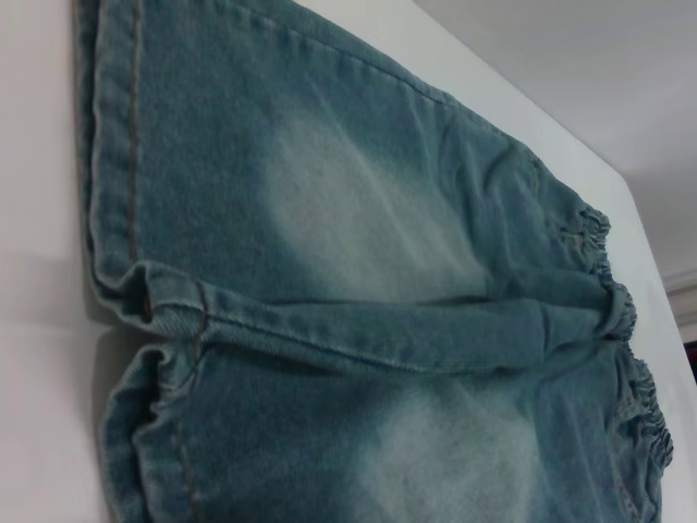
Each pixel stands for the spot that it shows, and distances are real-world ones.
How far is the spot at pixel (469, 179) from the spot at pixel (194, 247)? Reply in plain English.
The straight-line distance between the spot at pixel (469, 179) and the spot at pixel (194, 247) is 24.3 centimetres.
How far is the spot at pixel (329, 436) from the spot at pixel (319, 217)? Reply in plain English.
The straight-line distance between the spot at pixel (329, 436) and the spot at pixel (319, 217) is 9.3 centimetres.
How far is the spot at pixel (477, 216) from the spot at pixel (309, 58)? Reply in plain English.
The straight-line distance between the spot at pixel (477, 216) and the spot at pixel (309, 58) is 15.6 centimetres.
